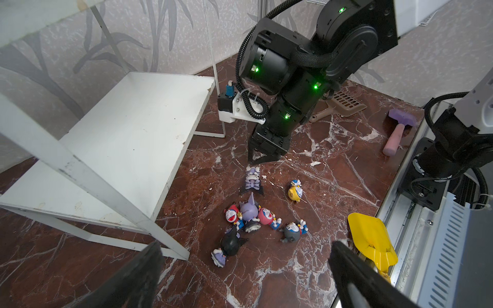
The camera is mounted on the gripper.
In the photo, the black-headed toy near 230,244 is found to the left of the gripper.
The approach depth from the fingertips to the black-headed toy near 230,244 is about 5.4 in.
